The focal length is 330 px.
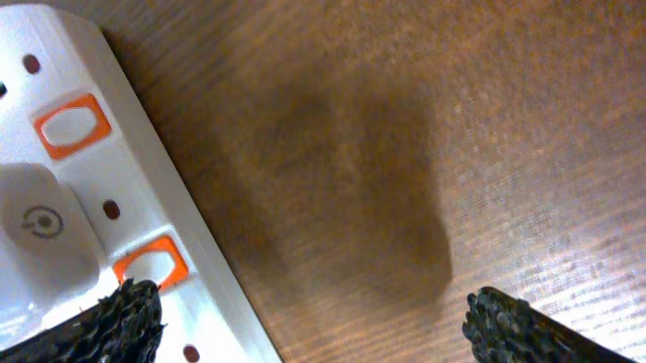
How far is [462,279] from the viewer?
11.6 cm

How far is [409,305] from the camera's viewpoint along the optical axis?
0.399ft

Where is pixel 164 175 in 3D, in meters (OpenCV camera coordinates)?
(-0.059, -0.002, 0.123)

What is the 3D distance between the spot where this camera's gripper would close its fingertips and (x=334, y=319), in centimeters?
3.9

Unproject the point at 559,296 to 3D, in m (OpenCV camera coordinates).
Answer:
(0.081, 0.039, 0.110)

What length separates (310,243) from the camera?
12.7 centimetres

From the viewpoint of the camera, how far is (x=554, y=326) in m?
0.068

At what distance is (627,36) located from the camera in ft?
0.322

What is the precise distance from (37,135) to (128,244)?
0.168 feet

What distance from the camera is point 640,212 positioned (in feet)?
0.335

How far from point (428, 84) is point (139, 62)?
115 mm

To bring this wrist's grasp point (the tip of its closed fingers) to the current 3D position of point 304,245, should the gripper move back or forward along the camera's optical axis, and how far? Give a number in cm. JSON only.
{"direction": "forward", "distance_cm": 3.3}

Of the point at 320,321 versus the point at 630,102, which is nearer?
the point at 630,102

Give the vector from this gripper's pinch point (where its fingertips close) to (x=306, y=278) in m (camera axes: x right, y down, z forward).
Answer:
(-0.005, 0.004, 0.034)

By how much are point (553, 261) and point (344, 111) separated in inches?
3.44

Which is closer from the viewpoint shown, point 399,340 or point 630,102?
point 630,102

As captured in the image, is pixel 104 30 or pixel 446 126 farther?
pixel 104 30

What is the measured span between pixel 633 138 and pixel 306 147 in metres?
0.105

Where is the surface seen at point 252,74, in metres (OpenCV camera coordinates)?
(-0.026, -0.041, 0.125)

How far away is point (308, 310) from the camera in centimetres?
13.0

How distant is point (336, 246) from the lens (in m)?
0.124

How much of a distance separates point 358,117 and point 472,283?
0.072 metres

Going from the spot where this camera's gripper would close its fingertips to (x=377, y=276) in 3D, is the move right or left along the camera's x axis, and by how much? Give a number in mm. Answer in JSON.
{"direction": "right", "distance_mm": 21}

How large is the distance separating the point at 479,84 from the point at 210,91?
99 millimetres

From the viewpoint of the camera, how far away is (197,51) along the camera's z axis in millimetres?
129
